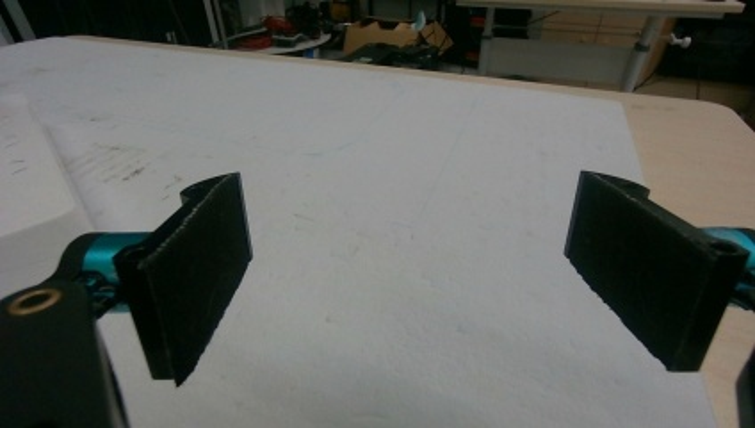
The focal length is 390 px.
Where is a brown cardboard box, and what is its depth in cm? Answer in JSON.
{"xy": [387, 31], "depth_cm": 236.0}
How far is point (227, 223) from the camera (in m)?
0.09
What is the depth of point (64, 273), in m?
0.07
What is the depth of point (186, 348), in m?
0.07
